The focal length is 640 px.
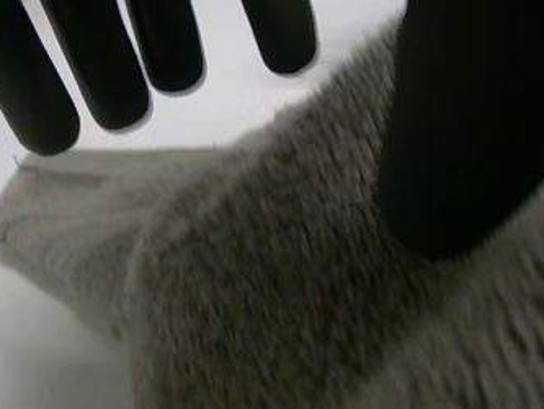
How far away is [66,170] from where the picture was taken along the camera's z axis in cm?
27.8

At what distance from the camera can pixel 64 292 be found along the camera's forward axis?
217 millimetres

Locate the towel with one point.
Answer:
(450, 400)

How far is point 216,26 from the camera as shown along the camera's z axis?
0.47 metres

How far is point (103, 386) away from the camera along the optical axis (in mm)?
176

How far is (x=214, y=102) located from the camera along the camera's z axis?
0.34 metres

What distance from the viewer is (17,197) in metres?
0.27

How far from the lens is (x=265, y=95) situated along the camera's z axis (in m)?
0.34

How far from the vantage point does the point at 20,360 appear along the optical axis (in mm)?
191
